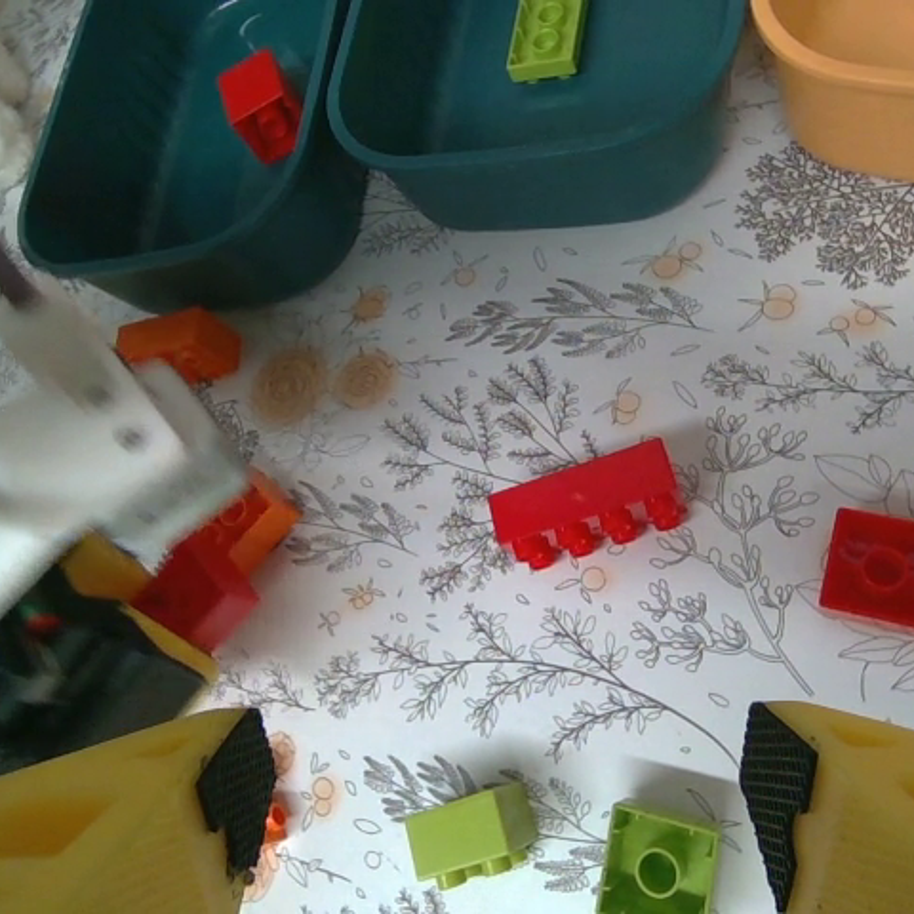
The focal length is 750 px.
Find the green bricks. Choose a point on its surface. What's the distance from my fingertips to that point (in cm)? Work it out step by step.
Where the fingertips would meet: at (508, 739), depth ≈ 9.3 cm
Green bricks: at (475, 833), depth ≈ 22.8 cm
Ahead = object depth - fingertip depth = 22.8 - 9.3 = 13.5 cm
Right of the fingertips ≈ -0.8 cm
Down from the fingertips ≈ 8.0 cm
Straight-line distance = sqrt(ahead^2 + right^2 + down^2) = sqrt(13.5^2 + (-0.8)^2 + 8.0^2) = 15.7 cm
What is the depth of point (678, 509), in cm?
25.4
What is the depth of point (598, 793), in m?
0.249
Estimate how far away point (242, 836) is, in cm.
8.4
